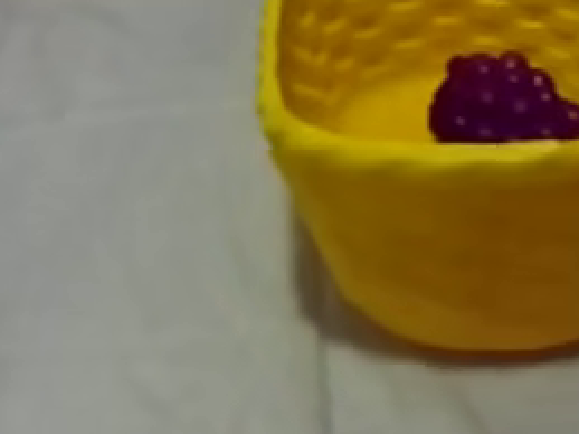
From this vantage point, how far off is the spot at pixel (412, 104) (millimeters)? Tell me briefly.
From the viewpoint of this photo, the spot at pixel (412, 104) is 441 mm away.
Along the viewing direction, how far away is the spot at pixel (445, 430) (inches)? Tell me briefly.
Seen from the camera, the spot at pixel (445, 430) lies at a depth of 11.8 in.
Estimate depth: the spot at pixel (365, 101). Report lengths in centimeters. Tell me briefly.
The range from the camera to the spot at pixel (365, 101) is 44.4 cm.
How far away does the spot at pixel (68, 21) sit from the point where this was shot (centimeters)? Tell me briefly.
The distance between the lens and the spot at pixel (68, 21) is 58.3 cm.
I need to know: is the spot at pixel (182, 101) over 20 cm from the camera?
Yes.
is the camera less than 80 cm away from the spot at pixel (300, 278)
Yes.
